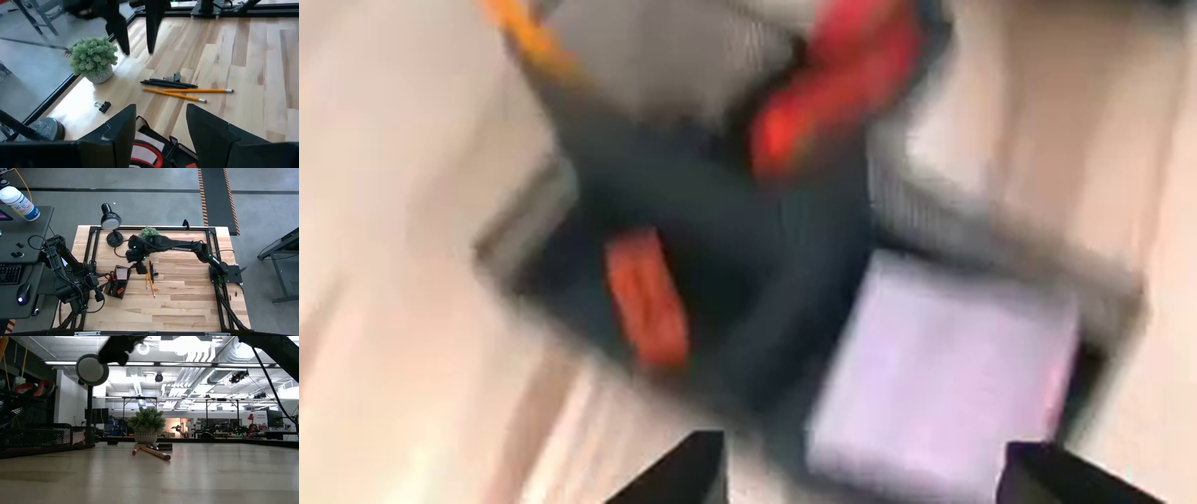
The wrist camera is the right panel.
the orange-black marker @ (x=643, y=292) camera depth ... 33.8cm
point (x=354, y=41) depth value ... 41.9cm
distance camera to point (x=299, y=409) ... 34.4cm
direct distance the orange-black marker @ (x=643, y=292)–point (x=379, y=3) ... 20.1cm
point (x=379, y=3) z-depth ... 42.7cm
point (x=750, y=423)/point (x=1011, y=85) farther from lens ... point (x=1011, y=85)
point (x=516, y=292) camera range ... 35.3cm
